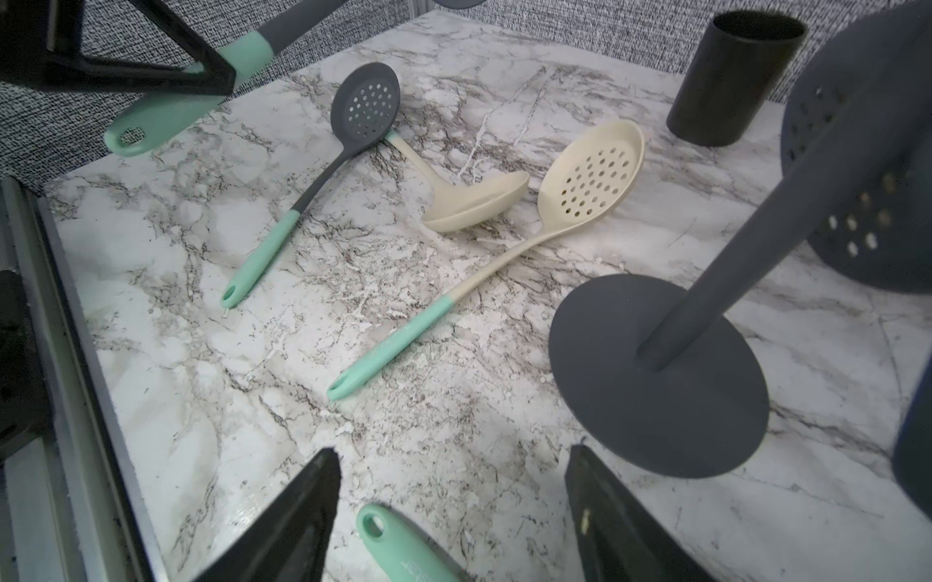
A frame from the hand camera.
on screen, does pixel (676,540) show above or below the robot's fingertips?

below

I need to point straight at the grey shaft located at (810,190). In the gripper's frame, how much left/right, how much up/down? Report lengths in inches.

right 4.9, up 2.5

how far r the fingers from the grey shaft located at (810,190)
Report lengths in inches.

5.9

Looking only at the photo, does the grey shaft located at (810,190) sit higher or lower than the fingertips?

higher

